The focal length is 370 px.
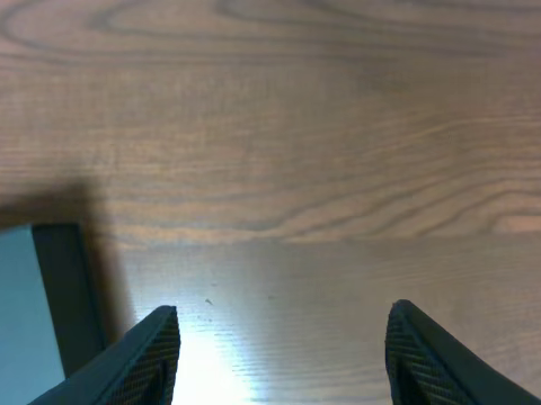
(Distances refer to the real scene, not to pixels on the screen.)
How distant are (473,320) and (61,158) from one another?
18.29 inches

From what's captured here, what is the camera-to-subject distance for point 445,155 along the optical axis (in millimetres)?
389

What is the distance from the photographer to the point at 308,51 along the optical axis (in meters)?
0.392

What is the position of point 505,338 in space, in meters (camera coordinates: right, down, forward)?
(0.244, 0.141, 0.380)

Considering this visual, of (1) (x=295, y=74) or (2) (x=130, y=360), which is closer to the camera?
(2) (x=130, y=360)

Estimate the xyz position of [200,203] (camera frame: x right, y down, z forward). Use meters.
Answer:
(-0.074, 0.001, 0.382)

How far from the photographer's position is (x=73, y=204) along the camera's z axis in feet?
1.244

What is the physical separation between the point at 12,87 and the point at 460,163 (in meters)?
0.485

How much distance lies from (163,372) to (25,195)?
0.390 m

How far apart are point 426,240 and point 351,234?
0.261 ft

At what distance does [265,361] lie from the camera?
37.5cm

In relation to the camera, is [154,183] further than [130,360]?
Yes

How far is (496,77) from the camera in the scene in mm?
394

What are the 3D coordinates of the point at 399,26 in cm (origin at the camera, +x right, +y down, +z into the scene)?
(14.0, -19.1, 39.5)

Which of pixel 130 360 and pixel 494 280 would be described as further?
pixel 494 280

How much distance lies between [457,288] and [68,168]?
0.427m

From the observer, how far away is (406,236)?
38.4 cm

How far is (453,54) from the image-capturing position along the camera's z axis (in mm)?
395

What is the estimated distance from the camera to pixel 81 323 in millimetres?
336

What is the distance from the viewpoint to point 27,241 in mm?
295

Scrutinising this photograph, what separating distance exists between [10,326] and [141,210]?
0.489 ft
